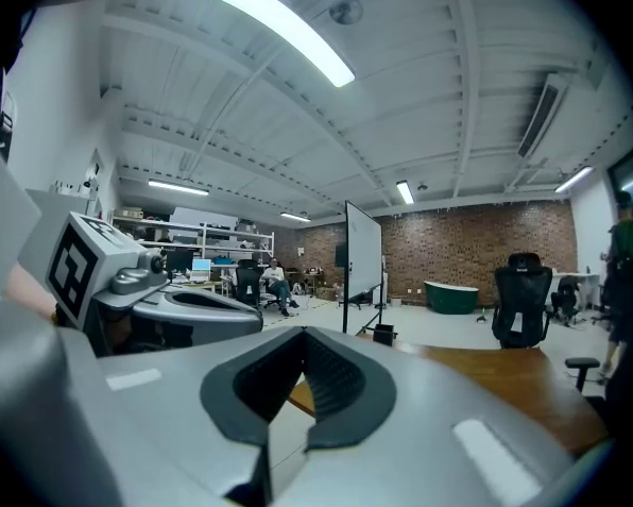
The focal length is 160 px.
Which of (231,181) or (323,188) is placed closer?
(231,181)

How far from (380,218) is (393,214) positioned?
0.388 meters

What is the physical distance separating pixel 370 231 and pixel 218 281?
3.359 m

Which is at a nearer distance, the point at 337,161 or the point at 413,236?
the point at 337,161

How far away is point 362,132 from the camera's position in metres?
1.877

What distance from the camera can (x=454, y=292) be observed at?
2.793 metres

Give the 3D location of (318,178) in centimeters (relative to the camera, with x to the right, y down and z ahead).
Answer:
(4.4, -160.1, 320.6)

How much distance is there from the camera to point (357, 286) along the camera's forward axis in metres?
1.535

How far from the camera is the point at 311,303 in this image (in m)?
4.237

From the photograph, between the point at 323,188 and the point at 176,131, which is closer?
the point at 176,131

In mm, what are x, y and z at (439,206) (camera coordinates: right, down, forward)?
(3174, -1172, 3513)

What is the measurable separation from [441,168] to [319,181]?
255.8cm

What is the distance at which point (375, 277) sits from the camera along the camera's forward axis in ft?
6.743

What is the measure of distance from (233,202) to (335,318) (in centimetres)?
405.8

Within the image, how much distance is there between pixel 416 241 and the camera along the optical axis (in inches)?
152.23

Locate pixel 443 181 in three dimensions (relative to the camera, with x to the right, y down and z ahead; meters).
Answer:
(2.900, -1.602, 2.940)

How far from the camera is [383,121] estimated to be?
1.640m

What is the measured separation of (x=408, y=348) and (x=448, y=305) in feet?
10.677

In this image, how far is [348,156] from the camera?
7.145ft

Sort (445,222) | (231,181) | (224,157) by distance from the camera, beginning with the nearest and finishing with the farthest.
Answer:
(224,157)
(231,181)
(445,222)

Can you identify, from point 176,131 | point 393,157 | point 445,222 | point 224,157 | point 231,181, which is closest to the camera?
point 176,131

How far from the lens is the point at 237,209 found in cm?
426.5

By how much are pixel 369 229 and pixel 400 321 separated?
213.6cm
